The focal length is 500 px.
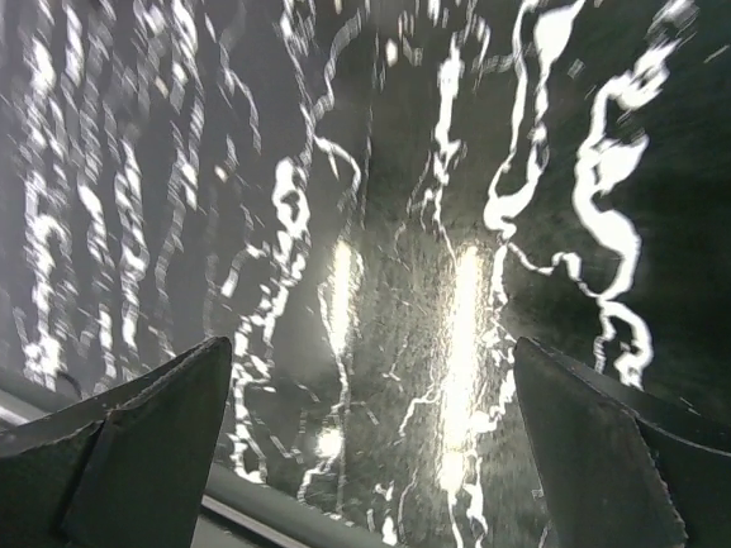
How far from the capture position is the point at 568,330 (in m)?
0.209

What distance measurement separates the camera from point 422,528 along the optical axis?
0.250 meters

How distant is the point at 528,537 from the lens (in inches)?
8.66

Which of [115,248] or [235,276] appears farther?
[115,248]

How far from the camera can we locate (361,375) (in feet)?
0.877

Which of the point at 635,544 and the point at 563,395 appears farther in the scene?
the point at 563,395

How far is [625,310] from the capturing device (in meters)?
0.197

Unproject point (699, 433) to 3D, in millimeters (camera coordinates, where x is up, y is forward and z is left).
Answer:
(-26, 77, -54)

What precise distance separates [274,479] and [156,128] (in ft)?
0.839

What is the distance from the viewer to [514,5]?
21.8 centimetres

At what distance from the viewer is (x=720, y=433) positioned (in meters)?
0.077

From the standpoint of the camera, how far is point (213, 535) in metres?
0.336

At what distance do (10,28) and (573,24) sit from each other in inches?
20.32

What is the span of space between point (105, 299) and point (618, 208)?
37.6cm

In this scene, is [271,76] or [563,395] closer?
[563,395]

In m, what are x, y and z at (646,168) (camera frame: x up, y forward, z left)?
(0.041, 0.191, -0.110)

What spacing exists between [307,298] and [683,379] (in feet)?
0.616

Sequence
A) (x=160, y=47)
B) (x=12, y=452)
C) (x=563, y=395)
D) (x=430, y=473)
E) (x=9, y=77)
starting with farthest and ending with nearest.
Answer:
(x=9, y=77)
(x=160, y=47)
(x=430, y=473)
(x=563, y=395)
(x=12, y=452)

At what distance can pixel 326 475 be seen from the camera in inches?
11.14

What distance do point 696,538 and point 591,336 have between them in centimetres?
14.8

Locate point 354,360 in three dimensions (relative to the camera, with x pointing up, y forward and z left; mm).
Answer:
(-47, 270, 6)

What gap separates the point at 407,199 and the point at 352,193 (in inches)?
1.31

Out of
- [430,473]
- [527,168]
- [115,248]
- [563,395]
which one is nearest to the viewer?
[563,395]
